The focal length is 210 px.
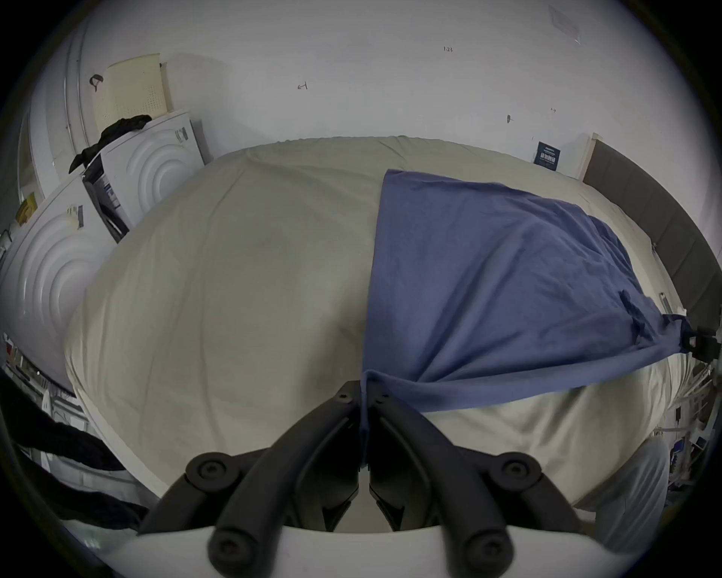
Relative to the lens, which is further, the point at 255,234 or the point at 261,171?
the point at 261,171

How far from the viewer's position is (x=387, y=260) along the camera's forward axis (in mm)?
240

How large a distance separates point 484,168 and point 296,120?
2.807 ft

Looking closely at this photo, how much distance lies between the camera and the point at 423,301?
0.205 m

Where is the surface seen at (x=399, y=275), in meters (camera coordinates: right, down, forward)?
(0.041, -0.016, 0.226)

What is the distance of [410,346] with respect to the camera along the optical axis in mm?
178

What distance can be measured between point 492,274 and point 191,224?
1.722 feet

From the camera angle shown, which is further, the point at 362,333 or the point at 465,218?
the point at 465,218

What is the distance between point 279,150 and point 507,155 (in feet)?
3.147

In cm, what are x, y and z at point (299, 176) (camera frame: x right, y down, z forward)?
(-13.6, -25.2, 41.8)

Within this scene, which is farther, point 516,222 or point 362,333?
point 516,222

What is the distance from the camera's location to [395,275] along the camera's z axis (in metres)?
0.226

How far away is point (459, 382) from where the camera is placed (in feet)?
0.463

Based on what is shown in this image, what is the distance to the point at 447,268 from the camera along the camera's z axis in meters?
0.230

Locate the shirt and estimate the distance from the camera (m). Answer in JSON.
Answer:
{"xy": [489, 273], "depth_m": 0.214}

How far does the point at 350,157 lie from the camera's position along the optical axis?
19.97 inches

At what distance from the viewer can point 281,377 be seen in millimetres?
164

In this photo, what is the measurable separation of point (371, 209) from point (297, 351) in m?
0.234
